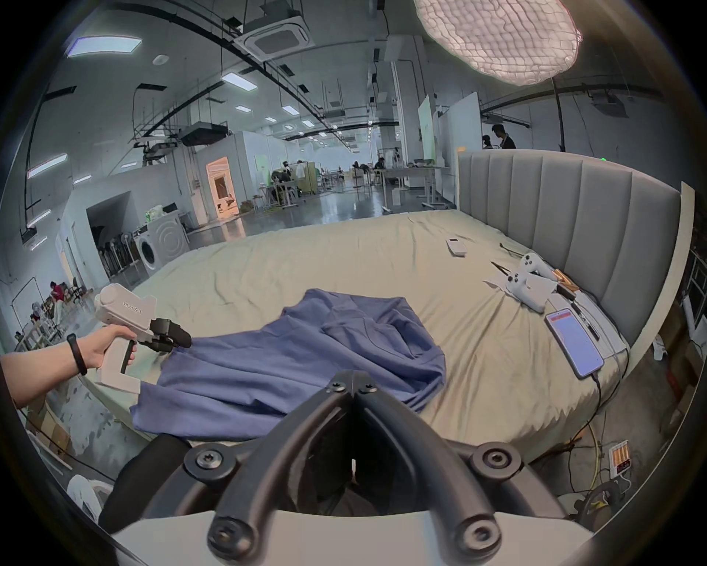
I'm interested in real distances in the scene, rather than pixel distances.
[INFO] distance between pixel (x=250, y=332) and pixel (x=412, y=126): 641.0 cm
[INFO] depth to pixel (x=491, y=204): 75.0 cm
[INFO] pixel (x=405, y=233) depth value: 81.7 cm
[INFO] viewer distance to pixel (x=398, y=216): 107.7 cm
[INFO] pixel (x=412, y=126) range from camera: 462.6 cm
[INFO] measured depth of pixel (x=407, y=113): 445.3 cm
